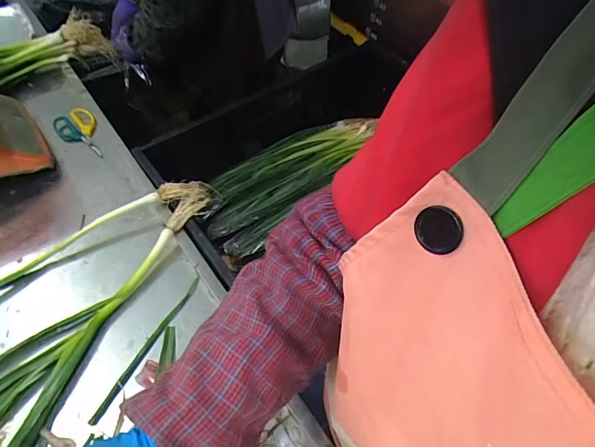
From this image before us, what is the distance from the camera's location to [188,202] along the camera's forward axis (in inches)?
26.50

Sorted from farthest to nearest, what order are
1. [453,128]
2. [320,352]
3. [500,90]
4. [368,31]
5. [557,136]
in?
[368,31] → [320,352] → [453,128] → [500,90] → [557,136]

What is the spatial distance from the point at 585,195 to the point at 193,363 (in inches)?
10.33

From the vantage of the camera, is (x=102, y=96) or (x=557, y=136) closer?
(x=557, y=136)

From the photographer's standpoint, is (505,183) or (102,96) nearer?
(505,183)

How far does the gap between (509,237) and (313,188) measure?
62.7 centimetres

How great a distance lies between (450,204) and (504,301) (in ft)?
0.167

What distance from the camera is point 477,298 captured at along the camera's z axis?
7.41 inches

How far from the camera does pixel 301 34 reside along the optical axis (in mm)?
1454

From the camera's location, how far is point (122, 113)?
133.9 cm

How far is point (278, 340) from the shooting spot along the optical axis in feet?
1.033

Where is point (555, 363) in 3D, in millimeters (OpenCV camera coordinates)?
(96, 52, 155)

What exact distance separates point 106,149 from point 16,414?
0.476 meters

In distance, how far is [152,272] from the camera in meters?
0.656

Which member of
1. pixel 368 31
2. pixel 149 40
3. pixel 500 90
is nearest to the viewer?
pixel 500 90

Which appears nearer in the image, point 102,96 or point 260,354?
point 260,354

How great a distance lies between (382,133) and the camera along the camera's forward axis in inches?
11.30

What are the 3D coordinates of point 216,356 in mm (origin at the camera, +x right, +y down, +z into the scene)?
(-60, 99, 308)

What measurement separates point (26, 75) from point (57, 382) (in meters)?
0.734

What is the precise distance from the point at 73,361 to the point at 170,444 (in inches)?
14.83

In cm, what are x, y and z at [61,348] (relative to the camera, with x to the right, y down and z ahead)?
(-32.7, 17.4, 57.5)

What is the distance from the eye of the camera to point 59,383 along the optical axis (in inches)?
21.82

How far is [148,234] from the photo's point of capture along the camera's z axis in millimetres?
706
